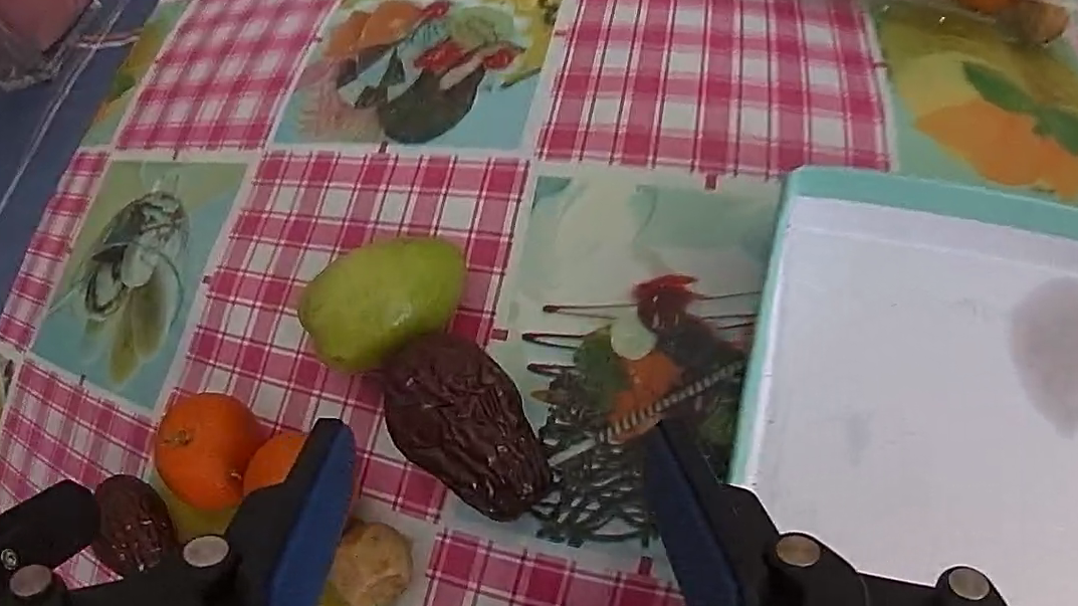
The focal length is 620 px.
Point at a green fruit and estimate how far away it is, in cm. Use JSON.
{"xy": [388, 292], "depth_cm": 17.1}
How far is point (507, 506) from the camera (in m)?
0.155
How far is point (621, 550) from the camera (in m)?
0.155
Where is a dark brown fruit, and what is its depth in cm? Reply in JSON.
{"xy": [455, 415], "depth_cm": 15.5}
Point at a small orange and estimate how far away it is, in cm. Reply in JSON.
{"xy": [209, 437], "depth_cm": 17.2}
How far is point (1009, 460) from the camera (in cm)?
12.5
